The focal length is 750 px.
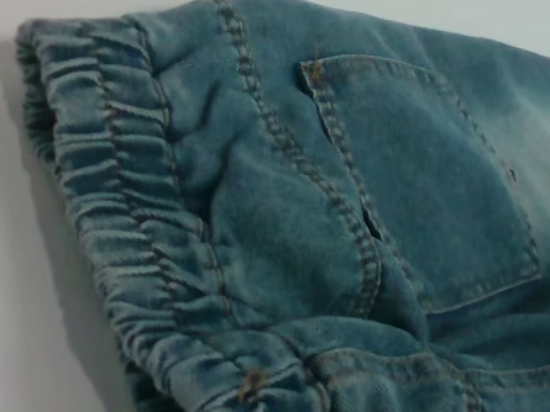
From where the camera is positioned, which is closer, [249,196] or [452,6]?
[249,196]

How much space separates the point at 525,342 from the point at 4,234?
197 millimetres

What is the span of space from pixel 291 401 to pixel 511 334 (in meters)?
0.121

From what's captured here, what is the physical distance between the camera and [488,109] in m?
0.411

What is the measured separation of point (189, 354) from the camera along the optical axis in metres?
0.218

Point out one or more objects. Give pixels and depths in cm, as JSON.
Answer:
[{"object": "pocket", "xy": [431, 177], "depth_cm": 34.3}, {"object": "waistband", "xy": [121, 226], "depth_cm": 23.2}]

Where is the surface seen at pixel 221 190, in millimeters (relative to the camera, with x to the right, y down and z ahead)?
(-18, -5, 253)

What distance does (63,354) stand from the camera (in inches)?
8.70

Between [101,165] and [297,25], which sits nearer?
[101,165]

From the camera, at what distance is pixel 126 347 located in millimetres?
217

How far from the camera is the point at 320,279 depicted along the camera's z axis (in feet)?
0.843

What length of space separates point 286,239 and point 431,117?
0.446ft

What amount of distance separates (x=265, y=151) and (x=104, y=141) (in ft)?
0.211

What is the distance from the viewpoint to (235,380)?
215 millimetres

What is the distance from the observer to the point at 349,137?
324mm

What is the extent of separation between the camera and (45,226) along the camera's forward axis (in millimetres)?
237

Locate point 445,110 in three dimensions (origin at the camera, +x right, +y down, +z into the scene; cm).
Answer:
(8.4, -4.7, 37.5)
